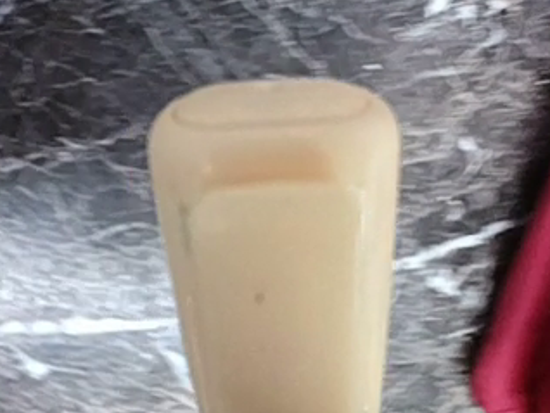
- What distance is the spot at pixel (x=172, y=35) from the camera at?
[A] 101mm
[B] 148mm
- [B]
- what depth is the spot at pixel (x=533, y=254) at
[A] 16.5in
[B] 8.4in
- [B]
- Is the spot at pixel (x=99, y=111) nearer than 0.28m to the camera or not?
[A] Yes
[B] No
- [A]
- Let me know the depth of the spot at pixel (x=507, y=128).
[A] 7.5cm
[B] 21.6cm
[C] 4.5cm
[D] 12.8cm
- [B]
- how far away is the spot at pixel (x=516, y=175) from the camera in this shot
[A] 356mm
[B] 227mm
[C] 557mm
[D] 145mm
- [B]
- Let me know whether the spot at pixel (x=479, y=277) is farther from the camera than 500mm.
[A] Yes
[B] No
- [B]
